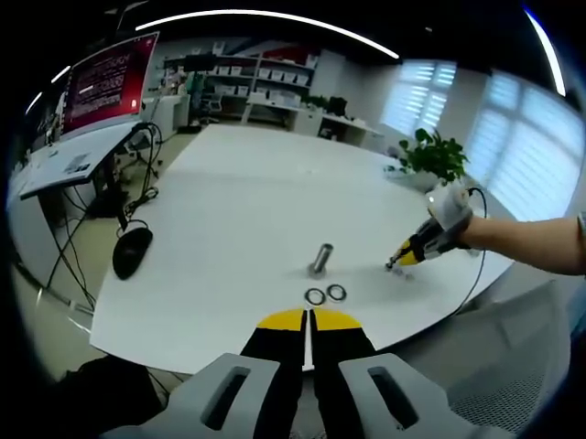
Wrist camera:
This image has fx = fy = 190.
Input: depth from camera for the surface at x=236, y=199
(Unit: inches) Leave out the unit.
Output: 18
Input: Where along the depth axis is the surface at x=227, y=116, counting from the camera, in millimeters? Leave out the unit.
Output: 4254
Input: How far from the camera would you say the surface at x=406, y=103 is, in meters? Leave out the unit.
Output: 3.07
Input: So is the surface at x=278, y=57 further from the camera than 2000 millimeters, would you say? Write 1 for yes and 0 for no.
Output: 1
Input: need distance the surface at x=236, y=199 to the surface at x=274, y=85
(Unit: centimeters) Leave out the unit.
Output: 517
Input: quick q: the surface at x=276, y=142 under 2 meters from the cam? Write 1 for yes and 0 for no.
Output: 1
